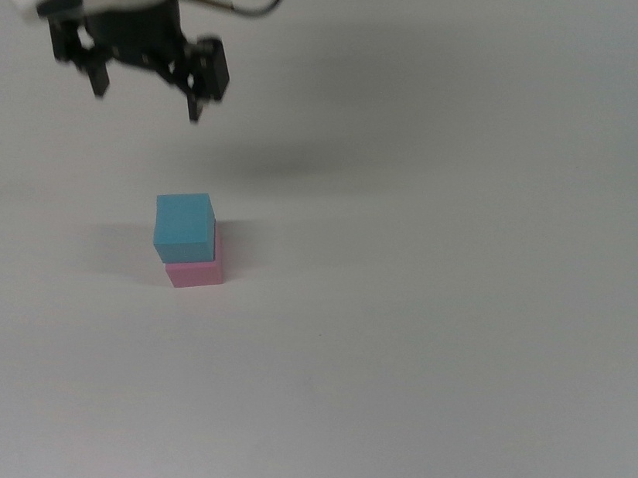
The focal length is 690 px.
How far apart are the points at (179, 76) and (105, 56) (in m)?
0.063
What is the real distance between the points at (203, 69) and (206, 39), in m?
0.025
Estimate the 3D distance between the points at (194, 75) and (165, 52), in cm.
5.0
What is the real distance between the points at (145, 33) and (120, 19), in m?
0.022
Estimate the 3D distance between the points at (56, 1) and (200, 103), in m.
0.182
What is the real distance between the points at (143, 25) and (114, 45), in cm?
3.3
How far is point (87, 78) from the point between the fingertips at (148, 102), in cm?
5.8
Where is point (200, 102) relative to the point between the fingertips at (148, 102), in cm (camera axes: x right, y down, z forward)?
5.6, 0.5, -3.0
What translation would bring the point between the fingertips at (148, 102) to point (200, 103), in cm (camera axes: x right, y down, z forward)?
5.6, 0.6, -3.0
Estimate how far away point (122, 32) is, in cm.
52.7
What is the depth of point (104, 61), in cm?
59.4
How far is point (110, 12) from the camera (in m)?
0.509
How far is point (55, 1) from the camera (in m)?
0.468
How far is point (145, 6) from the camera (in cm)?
51.2
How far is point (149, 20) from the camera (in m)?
0.523
